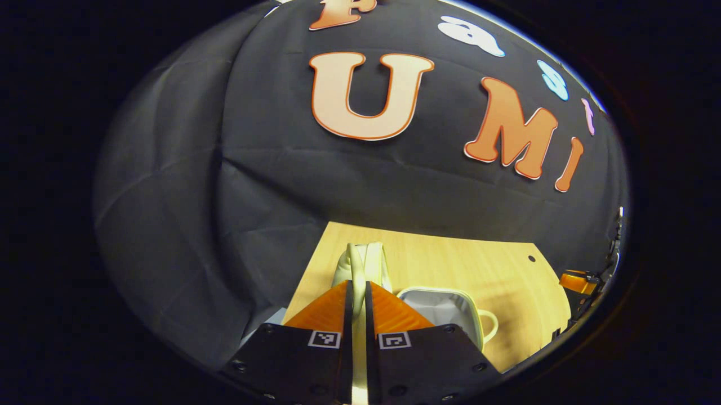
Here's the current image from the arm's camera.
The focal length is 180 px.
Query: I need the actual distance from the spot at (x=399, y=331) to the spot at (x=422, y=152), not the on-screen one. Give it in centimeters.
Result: ~49.6 cm
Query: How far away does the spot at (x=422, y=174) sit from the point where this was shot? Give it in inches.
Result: ~20.4 in
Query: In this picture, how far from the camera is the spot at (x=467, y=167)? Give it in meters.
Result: ~0.478 m
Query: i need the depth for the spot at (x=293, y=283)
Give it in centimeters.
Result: ~78.1 cm
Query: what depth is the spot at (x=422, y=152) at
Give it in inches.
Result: ~18.5 in
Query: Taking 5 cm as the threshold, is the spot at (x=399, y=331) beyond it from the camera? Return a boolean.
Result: true
